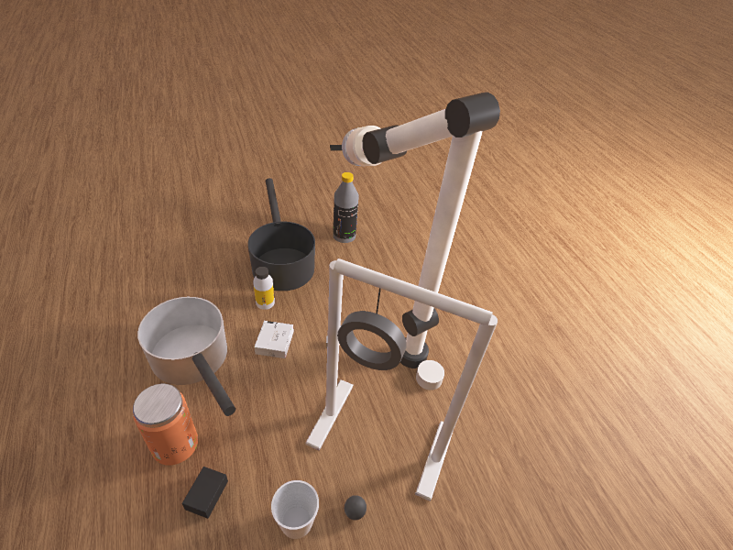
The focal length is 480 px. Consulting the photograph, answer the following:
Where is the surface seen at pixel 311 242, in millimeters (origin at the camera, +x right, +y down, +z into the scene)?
(-147, -87, 1281)

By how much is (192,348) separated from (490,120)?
795 millimetres

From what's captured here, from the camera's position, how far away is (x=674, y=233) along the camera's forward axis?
154.2 cm

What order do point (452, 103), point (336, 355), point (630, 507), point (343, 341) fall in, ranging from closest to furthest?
point (452, 103) < point (343, 341) < point (336, 355) < point (630, 507)

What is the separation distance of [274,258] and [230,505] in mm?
648

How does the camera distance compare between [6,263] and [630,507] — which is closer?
[630,507]

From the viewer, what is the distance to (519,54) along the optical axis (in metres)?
2.61

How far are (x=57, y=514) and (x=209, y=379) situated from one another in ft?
1.07

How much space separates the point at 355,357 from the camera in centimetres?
78.8

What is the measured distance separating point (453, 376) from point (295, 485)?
43.6 cm

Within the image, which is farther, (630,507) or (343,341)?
(630,507)

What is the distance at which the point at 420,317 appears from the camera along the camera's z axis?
39.06 inches

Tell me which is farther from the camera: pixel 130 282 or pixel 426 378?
pixel 130 282

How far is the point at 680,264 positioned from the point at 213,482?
1395 millimetres

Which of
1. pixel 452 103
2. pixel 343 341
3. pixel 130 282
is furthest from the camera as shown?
pixel 130 282

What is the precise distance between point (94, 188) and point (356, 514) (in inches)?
49.28

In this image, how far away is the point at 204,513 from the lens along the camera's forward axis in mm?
824

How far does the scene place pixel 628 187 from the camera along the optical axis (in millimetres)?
1719

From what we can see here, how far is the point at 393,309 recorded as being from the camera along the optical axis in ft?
4.00

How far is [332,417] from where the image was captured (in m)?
0.98

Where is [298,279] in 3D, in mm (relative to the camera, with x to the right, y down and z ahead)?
(-174, 10, 1225)

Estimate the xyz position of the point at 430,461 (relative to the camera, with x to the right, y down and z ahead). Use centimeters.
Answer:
(12.3, 36.0, 93.0)

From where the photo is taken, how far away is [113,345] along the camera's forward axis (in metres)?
1.08
